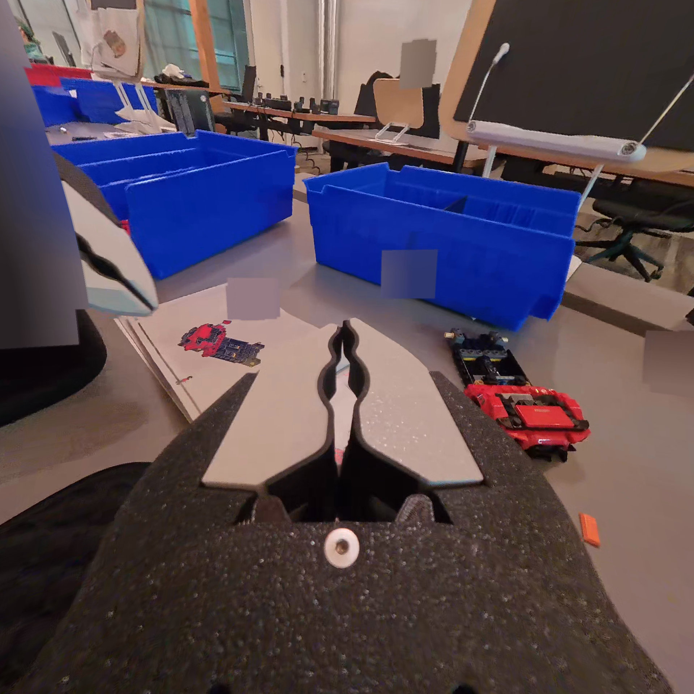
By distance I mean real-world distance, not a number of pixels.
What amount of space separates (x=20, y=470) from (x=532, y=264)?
390mm

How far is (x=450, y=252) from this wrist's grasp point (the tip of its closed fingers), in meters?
0.198

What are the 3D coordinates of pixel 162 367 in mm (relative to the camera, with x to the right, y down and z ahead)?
(-143, 16, 225)

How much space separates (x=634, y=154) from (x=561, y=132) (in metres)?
0.085

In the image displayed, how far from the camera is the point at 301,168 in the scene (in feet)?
14.070

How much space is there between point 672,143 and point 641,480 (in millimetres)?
361

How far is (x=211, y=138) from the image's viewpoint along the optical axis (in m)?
0.502

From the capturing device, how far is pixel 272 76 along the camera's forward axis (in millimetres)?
4969

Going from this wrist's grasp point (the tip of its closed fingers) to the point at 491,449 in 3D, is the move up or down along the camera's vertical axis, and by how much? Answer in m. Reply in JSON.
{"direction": "down", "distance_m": 0.034}

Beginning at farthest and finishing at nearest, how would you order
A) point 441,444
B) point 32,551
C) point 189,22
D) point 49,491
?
point 189,22, point 49,491, point 32,551, point 441,444

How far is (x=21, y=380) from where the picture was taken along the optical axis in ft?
0.641

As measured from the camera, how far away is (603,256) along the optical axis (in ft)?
7.012

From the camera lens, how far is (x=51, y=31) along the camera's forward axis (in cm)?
389.1

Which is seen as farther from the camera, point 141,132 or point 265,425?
point 141,132

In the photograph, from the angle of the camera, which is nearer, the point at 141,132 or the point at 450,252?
the point at 450,252

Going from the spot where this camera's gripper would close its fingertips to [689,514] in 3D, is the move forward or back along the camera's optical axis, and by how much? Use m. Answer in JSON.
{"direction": "forward", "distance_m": 0.038}

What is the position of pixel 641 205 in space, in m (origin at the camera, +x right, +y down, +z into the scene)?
(1.188, -0.572, 1.177)

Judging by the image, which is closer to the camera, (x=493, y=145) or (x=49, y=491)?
(x=49, y=491)

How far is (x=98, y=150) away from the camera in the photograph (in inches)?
15.52

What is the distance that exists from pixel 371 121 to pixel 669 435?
300.7 centimetres

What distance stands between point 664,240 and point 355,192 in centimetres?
414.2

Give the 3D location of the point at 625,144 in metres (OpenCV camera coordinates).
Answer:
(0.310, -0.225, 0.324)

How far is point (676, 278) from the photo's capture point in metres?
2.249

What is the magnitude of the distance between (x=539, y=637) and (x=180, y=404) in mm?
221

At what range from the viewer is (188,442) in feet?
0.239

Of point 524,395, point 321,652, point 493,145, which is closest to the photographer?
point 321,652

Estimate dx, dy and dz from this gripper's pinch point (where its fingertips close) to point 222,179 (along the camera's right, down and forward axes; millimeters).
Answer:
(-148, -191, 204)
